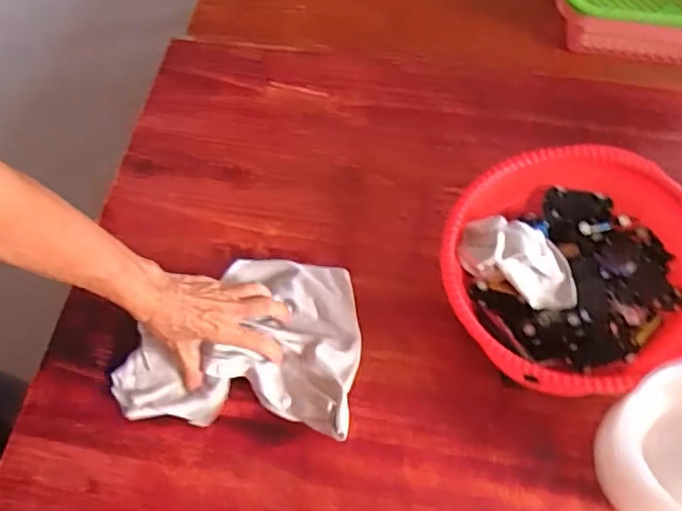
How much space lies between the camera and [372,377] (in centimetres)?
62.0

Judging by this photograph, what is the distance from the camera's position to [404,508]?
56.0 cm

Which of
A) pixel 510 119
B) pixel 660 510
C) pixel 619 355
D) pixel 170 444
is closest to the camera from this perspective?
pixel 660 510

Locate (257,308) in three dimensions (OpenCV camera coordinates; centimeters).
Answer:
(-8.0, 5.1, 60.5)

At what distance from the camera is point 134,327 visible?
653mm

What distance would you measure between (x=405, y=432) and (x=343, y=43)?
0.513 meters

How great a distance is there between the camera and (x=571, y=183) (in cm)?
61.8

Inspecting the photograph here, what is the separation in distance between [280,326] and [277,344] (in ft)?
0.065

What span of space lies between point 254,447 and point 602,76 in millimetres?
605

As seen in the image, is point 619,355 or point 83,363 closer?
point 619,355

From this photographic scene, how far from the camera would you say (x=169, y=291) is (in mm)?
561

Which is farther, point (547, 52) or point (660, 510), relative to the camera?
point (547, 52)

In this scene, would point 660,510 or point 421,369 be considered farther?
point 421,369

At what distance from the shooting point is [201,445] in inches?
23.61

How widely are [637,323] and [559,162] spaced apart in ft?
0.555

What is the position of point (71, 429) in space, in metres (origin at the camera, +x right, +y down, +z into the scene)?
(-0.262, 0.170, 0.613)

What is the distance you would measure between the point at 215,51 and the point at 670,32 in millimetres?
560

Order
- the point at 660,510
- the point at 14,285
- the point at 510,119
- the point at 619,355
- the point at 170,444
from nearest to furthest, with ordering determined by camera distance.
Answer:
the point at 660,510 < the point at 619,355 < the point at 170,444 < the point at 510,119 < the point at 14,285

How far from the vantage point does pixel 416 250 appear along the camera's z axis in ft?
2.235

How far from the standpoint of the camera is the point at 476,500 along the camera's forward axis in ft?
1.828

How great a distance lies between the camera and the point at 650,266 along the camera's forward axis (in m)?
0.573

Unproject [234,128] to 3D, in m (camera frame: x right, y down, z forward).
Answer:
(-0.132, -0.156, 0.775)

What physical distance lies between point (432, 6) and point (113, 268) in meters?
0.600
